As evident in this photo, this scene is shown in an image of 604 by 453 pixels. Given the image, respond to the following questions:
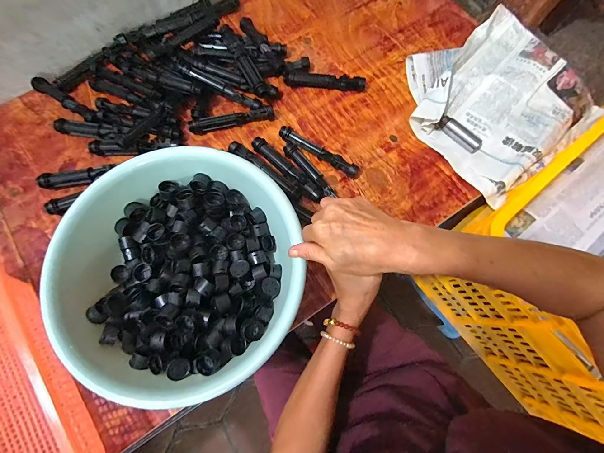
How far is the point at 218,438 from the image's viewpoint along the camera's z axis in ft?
3.254

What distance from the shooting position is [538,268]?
26.2 centimetres

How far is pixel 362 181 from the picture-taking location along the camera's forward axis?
48.3 centimetres

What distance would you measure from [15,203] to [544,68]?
912mm

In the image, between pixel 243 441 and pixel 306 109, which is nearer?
pixel 306 109

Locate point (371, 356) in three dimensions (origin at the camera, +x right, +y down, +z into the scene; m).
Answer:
(0.121, 0.225, 0.501)

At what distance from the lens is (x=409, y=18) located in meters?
0.592

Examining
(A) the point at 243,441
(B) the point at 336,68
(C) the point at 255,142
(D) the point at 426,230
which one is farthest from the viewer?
(A) the point at 243,441

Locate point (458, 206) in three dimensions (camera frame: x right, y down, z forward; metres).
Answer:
(0.262, -0.033, 0.482)

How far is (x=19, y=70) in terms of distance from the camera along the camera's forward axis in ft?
1.610

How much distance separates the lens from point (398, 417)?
1.166 ft

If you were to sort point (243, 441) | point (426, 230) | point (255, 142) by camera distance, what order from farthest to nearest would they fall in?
point (243, 441) → point (255, 142) → point (426, 230)

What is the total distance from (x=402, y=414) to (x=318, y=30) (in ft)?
2.196

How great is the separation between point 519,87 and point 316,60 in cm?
36.0

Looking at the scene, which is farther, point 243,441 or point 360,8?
point 243,441

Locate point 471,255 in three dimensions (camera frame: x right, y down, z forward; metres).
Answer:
(0.151, 0.026, 0.258)

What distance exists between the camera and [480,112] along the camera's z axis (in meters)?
0.507

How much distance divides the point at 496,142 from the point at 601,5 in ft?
5.472

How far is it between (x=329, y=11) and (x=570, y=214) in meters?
0.601

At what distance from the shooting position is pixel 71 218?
0.351 meters

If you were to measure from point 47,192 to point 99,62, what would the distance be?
25.4 centimetres

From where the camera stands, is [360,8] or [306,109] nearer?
[306,109]

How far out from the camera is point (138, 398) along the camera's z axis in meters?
0.309
